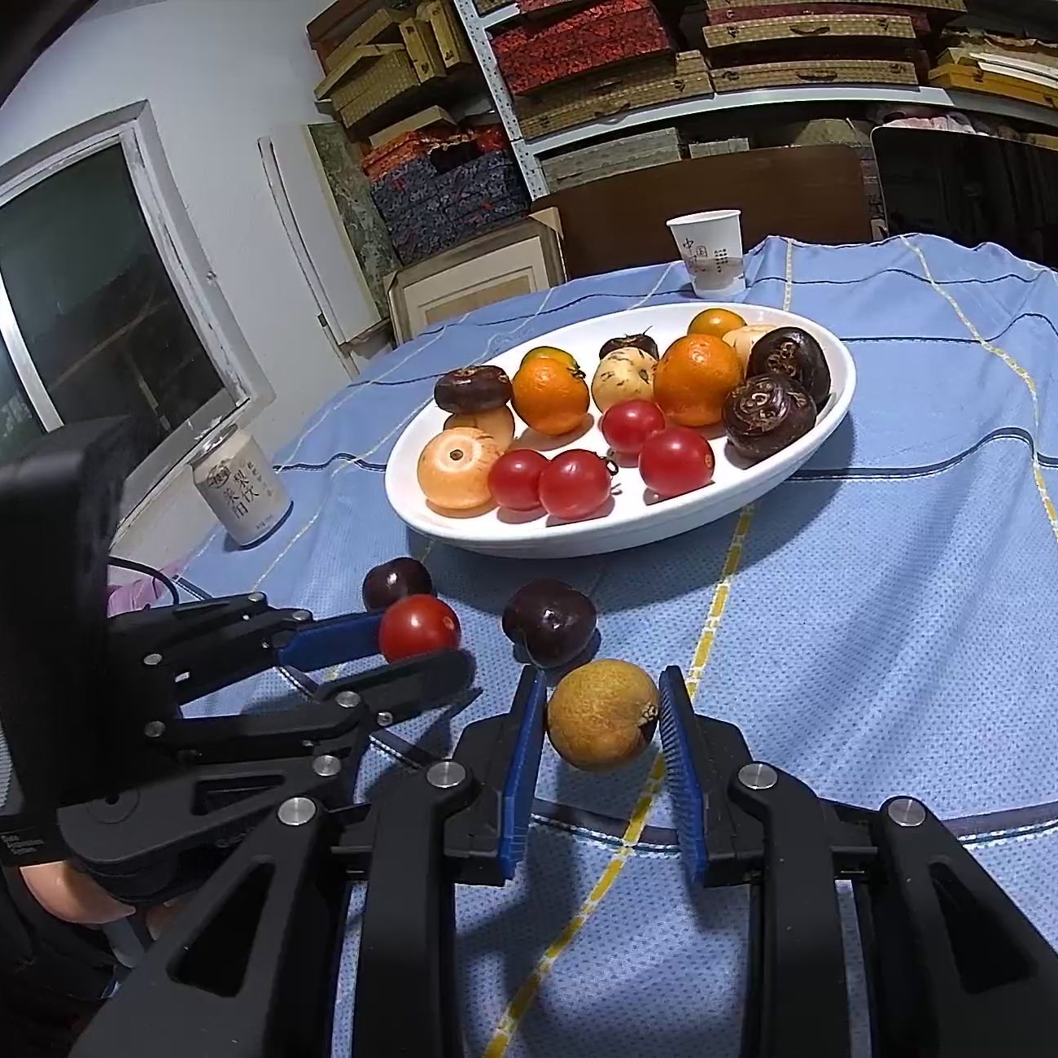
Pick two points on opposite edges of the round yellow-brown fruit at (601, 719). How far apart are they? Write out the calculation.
True span: about 2.7 cm
Endpoints: (599, 769), (605, 658)
Span in the image = sqrt((605 - 599)^2 + (769 - 658)^2) = 111 px
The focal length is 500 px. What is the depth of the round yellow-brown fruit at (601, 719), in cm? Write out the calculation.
Distance from the camera = focal length * true span / span in the image = 500 * 2.7 / 111 = 12.2 cm
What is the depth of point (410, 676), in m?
0.147
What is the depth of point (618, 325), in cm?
34.7
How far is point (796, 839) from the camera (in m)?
0.061
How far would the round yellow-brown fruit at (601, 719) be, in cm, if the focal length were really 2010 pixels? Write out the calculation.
Distance from the camera = focal length * true span / span in the image = 2010 * 2.7 / 111 = 48.9 cm
